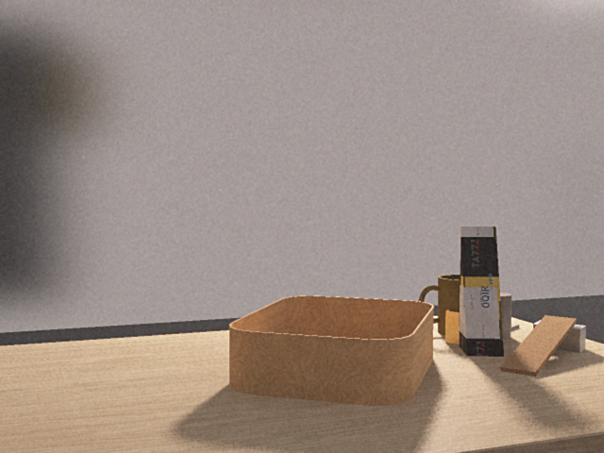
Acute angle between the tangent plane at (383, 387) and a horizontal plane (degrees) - 90°
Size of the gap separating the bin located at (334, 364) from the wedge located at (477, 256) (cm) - 5.7 cm
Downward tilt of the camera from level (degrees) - 3°
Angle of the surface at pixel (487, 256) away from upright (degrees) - 19°
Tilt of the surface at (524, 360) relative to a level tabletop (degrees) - 12°
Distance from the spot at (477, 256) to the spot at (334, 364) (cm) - 40.9 cm
